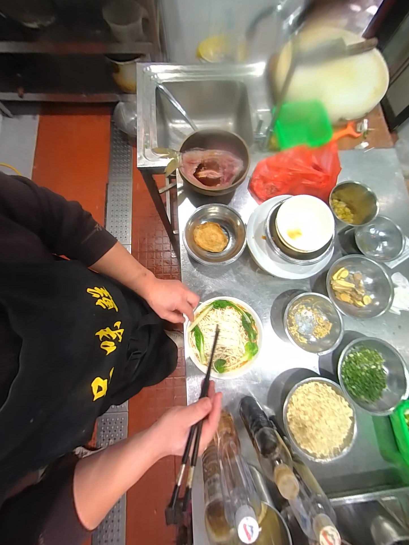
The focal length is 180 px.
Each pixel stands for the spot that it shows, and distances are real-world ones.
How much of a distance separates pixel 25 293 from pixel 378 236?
0.872 m

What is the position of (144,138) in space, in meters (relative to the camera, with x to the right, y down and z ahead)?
(-0.234, -0.523, 0.705)

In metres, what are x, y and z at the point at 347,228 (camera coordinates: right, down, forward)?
(0.433, -0.134, 0.549)

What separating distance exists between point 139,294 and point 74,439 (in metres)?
0.236

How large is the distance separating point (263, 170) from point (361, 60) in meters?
0.649

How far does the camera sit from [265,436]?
0.355 meters

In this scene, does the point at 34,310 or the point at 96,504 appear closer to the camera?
the point at 34,310

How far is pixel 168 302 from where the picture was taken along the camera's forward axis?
0.395 meters

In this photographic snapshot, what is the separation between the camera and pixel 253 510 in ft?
0.896

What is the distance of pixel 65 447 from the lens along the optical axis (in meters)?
0.208

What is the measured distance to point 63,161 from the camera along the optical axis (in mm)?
1828

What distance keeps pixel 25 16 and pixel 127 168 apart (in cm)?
91.7

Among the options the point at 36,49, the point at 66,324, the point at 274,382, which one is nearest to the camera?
the point at 66,324

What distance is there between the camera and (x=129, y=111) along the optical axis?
1.478 meters

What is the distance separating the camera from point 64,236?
294mm

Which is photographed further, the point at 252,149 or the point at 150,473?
the point at 150,473

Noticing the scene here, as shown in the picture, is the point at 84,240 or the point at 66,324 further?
the point at 84,240

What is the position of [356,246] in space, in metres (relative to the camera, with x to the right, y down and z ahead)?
(0.516, -0.089, 0.614)

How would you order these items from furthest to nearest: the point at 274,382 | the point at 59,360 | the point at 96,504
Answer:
the point at 274,382 > the point at 96,504 > the point at 59,360

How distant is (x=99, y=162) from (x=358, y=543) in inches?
103.08

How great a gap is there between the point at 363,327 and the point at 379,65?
97.6cm

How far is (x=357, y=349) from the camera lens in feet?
1.734

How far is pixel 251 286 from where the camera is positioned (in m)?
0.564
